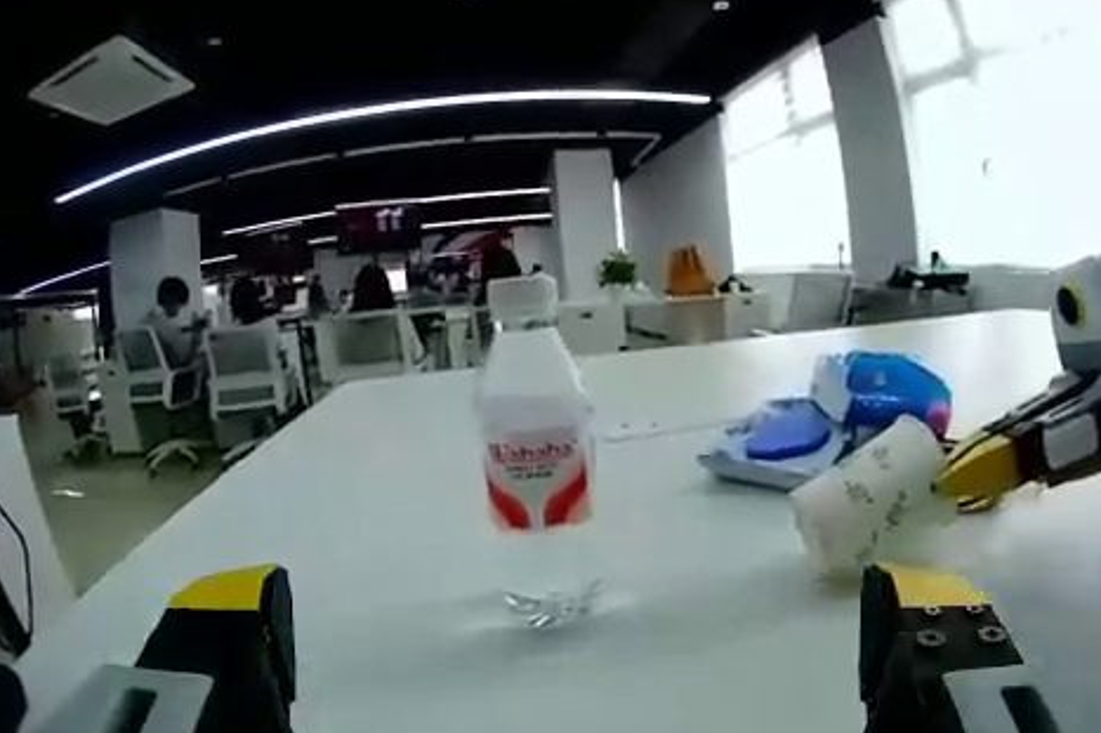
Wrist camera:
Query: How wide should I open the fingers to get around the bottle (centimetres)?
Result: approximately 4.9 centimetres
